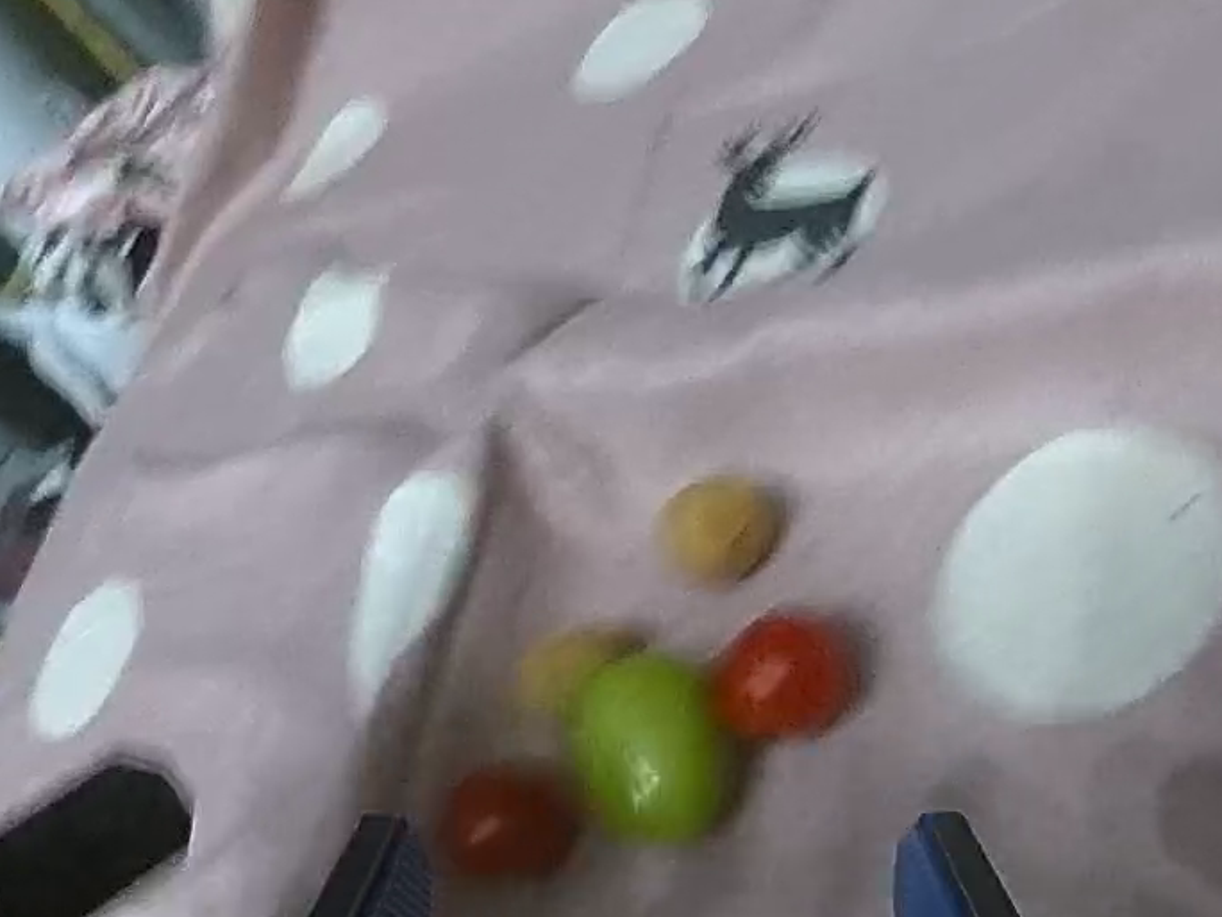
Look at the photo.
The green oval fruit at (651, 749) is approximately 3 cm in width.
Measured across, the red cherry tomato at (788, 669) comes to 3 cm.
The z-distance from the camera to the green oval fruit at (651, 749) is 22 cm.
Comparing the red cherry tomato at (788, 669) with the pink spotted cloth at (1067, 24), the object at greater depth is the pink spotted cloth.
